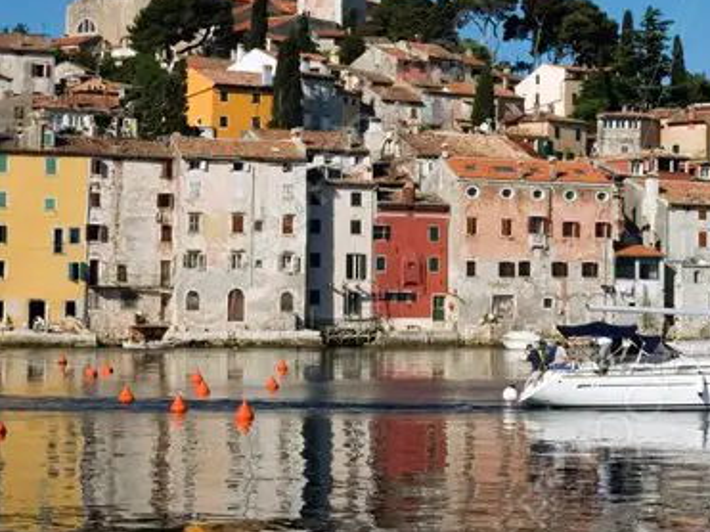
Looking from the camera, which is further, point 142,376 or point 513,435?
point 142,376

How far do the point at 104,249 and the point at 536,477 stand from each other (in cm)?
5220

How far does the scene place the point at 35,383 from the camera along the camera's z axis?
177 ft

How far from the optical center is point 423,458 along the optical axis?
32974mm

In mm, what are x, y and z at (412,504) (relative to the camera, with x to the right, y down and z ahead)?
(840, 3431, 26103)

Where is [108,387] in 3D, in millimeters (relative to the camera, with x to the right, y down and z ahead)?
(-7104, 3509, 53237)

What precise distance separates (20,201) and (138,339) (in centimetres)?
780

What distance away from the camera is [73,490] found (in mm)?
27707

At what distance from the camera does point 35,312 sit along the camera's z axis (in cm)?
7867

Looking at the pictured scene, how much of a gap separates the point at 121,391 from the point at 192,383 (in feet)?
15.6

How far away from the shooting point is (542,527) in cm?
2379

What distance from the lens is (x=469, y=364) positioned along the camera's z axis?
69056 millimetres

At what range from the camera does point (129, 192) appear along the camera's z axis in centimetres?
8061

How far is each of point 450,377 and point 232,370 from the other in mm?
8209

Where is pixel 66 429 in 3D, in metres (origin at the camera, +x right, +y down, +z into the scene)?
(-6.01, 3.42, 38.60)

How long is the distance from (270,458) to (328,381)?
23626 millimetres

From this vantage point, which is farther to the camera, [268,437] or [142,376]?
[142,376]

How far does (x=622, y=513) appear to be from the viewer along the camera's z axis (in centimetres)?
2532

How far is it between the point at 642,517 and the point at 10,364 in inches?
1715

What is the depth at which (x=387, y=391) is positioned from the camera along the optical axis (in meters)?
51.9
